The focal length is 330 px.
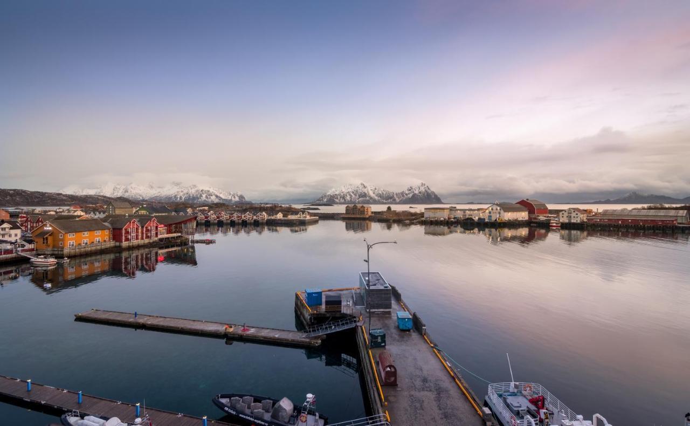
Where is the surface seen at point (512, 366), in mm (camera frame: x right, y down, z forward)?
(12532, 11486, 24391)

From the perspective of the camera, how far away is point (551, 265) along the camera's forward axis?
60.6 m

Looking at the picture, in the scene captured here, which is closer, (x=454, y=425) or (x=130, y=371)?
(x=454, y=425)

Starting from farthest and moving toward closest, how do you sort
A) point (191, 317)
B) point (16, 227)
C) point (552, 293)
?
point (16, 227) > point (552, 293) > point (191, 317)

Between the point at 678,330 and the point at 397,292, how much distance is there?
26785mm

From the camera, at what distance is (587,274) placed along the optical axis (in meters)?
53.1

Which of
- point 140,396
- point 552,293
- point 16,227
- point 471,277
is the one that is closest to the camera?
point 140,396

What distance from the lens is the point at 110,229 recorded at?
76.1 metres

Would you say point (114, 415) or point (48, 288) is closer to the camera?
point (114, 415)

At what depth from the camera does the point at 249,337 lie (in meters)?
29.0

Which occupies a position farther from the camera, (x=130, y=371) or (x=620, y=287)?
(x=620, y=287)

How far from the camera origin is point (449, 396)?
682 inches

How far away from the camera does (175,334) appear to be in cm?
3050

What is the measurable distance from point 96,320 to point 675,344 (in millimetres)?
53657

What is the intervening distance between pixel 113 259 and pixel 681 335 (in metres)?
85.2

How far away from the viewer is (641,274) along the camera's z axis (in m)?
53.2

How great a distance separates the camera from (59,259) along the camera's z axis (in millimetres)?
61844

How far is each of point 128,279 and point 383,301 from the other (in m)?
41.9

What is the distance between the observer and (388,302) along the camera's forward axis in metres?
29.9

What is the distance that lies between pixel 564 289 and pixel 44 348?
57.8m

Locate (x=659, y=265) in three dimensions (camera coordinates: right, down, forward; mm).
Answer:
(57809, 9660, 60062)

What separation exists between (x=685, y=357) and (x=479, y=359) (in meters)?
16.5

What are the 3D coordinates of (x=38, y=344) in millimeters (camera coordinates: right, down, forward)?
(-26038, 11179, 27719)
